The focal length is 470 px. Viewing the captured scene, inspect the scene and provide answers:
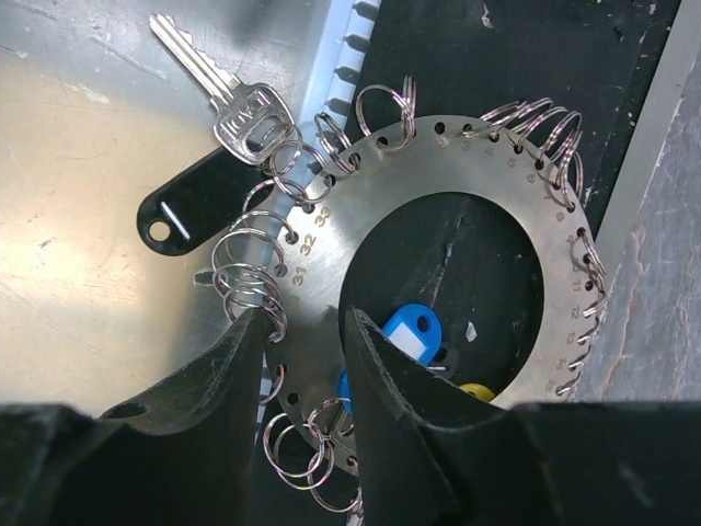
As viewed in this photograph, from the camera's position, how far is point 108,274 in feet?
0.48

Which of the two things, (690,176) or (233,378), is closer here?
(233,378)

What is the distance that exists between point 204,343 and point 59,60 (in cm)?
9.8

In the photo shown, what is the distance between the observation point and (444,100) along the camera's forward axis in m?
0.17

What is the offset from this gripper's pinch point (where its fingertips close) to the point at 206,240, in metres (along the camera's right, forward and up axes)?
(-0.033, 0.005, 0.025)

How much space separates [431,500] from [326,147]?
0.12 meters

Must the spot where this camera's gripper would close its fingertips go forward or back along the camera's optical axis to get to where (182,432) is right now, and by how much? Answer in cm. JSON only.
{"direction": "back", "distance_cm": 9.6}

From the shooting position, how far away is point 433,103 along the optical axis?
172 mm

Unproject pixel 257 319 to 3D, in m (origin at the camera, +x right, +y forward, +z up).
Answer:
(-0.027, 0.134, -0.016)

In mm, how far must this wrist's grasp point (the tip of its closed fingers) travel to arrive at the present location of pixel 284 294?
14

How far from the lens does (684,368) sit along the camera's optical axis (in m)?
0.25

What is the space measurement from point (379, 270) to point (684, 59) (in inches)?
6.36

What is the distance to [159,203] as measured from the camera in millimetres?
146

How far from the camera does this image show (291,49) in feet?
0.50

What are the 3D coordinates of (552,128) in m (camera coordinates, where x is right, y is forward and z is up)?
(0.079, 0.193, 0.053)

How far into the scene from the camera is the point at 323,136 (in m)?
0.16

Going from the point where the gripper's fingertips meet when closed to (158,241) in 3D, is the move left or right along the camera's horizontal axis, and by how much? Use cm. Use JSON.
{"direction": "left", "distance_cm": 4.8}

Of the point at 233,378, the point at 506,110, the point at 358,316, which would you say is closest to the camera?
the point at 233,378

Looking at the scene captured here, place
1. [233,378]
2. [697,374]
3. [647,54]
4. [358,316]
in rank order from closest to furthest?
[233,378] < [358,316] < [647,54] < [697,374]

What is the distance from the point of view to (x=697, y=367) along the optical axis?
249 millimetres

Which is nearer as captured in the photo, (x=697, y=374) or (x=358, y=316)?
(x=358, y=316)

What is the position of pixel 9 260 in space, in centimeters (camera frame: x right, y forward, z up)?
(-10.4, 13.5, 0.1)

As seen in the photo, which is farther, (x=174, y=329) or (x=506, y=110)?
(x=506, y=110)

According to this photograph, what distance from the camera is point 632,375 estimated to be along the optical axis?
235 millimetres

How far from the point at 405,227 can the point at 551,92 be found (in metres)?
0.08

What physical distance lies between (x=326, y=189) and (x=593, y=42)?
12.4 centimetres

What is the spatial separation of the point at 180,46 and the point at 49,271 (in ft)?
0.26
